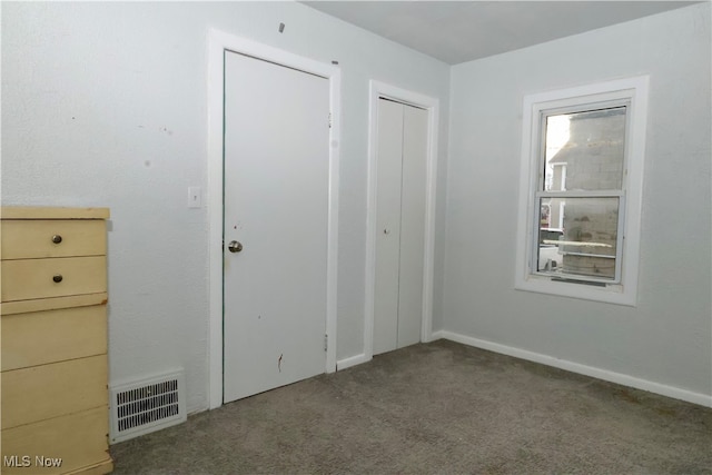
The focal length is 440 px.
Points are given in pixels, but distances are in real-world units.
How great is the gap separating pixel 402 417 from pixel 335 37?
2466mm

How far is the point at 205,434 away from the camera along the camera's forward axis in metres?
2.24

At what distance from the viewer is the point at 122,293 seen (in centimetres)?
218

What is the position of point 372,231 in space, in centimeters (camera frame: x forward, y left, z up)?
(332, -12, 4)

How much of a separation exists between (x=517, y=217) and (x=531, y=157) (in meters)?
0.48

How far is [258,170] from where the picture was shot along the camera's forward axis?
8.66ft

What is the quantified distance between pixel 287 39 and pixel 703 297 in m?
3.03

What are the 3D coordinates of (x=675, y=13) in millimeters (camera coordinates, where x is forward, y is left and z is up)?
(2760, -2011, 1406)

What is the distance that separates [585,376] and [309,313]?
2026mm

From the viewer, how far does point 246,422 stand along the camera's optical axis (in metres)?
2.38

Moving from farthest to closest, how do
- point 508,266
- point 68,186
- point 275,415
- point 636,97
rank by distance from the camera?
point 508,266 → point 636,97 → point 275,415 → point 68,186

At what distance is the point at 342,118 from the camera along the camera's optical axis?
3061 millimetres

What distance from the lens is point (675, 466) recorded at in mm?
2061

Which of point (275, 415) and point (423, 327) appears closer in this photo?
point (275, 415)

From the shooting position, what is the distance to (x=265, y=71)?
2633mm

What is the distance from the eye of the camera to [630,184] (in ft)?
9.73

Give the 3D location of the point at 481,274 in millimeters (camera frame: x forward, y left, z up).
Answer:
(3764, -1073, -315)

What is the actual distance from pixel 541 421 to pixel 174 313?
6.94ft

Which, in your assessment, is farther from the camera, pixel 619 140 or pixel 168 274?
pixel 619 140

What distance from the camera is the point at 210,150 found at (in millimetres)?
2406

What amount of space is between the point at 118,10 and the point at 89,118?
540 millimetres

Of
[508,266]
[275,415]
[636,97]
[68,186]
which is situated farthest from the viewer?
[508,266]
